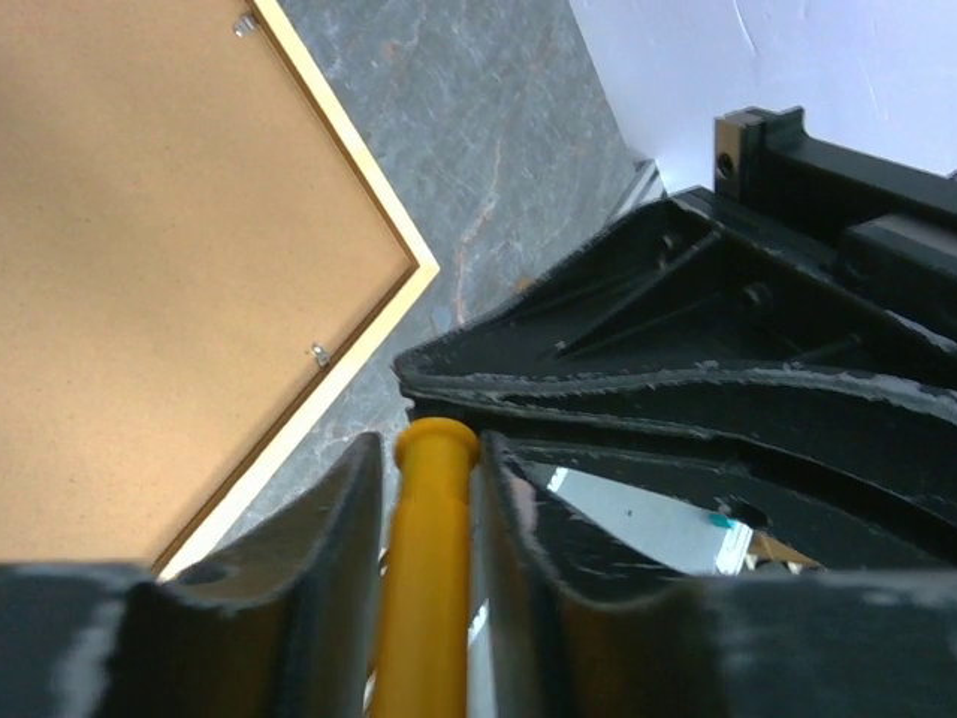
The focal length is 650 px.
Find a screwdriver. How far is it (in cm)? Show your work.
Position in the image: (423, 600)
Edges: (386, 566), (469, 571)
Size in the image = sqrt((469 - 386)^2 + (571 - 566)^2) = 83 px
Real size: about 1.4 cm
Depth = focal length * real size / size in the image = 650 * 1.4 / 83 = 11.0 cm
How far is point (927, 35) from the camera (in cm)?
53.8
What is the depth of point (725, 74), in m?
0.639
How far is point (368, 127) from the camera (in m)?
0.459
